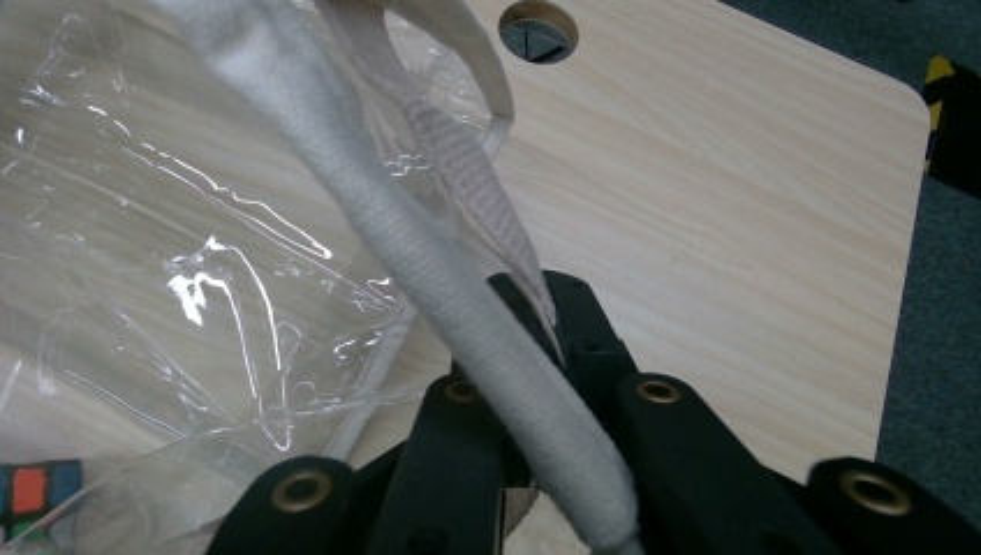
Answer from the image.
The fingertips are 13.5 cm off the tabletop.
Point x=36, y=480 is 2.1 cm above the tabletop.
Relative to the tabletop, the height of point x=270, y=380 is 0.0 cm.
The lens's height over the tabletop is 24.3 cm.
